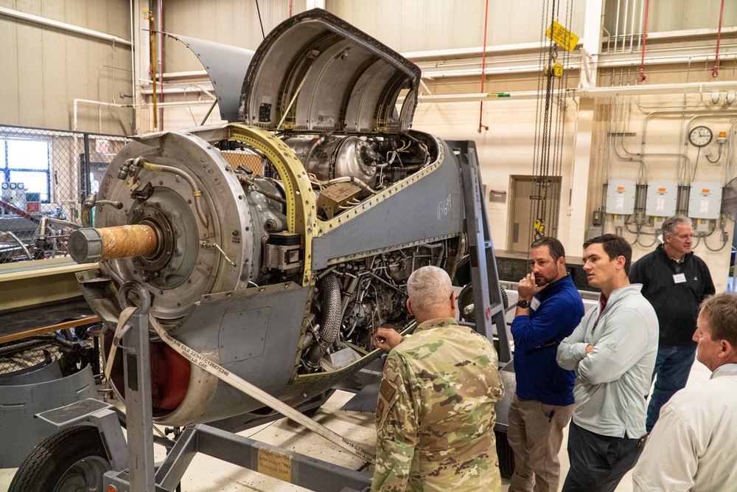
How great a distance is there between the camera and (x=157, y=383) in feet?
9.31

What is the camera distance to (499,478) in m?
2.27

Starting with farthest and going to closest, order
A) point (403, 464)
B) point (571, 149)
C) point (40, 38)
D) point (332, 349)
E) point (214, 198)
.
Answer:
point (40, 38), point (571, 149), point (332, 349), point (214, 198), point (403, 464)

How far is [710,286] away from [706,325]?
10.5 feet

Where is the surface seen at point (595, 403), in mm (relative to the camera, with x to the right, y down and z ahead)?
(1094, 761, 2709)

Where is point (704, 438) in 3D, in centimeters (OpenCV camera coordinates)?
(92, 53, 155)

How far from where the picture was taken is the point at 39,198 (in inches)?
436

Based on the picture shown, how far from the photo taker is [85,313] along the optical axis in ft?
17.3

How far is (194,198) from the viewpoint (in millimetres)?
2803

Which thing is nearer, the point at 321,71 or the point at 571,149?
the point at 321,71

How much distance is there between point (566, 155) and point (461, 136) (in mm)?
1847

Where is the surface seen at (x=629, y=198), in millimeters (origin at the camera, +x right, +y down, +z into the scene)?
(4128, -759, 8891)

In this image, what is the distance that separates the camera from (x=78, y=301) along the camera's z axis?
5684mm

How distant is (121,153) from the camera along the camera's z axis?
3125 millimetres

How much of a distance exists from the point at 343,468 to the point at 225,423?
1.10 m

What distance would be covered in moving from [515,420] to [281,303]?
1.67m

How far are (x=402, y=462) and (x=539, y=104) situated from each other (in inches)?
318

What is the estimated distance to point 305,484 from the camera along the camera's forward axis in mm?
2838

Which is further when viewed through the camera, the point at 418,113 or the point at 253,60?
the point at 418,113

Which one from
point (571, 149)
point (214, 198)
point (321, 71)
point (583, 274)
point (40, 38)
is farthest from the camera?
point (40, 38)

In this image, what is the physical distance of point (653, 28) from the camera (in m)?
8.80

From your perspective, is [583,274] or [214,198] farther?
[583,274]

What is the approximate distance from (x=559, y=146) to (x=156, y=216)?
7.81m
